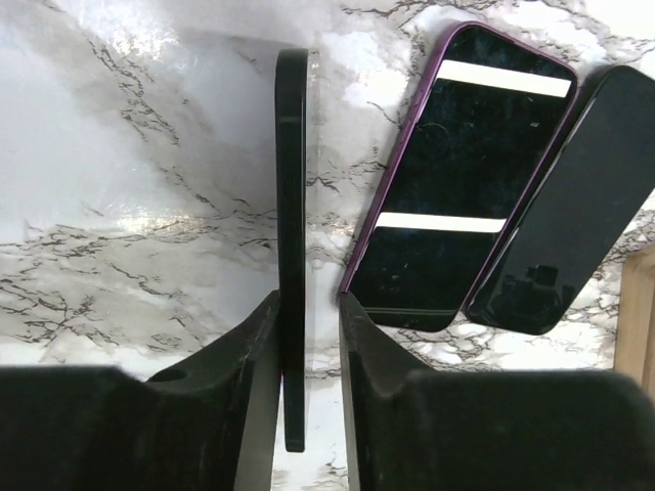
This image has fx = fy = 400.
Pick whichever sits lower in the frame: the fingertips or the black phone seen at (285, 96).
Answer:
the fingertips
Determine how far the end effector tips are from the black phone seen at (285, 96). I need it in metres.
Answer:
0.074
